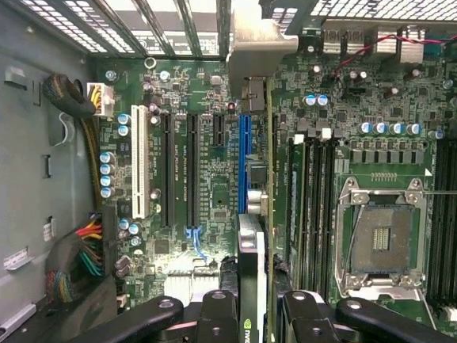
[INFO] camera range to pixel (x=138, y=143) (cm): 23.9
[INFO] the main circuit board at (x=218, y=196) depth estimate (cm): 25.3
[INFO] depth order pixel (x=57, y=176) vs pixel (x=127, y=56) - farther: pixel (x=127, y=56)
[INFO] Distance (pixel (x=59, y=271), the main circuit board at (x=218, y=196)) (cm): 12.1
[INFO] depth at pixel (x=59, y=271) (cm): 18.6
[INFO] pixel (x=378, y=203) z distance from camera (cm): 25.3
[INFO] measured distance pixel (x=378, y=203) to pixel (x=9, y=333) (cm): 25.8
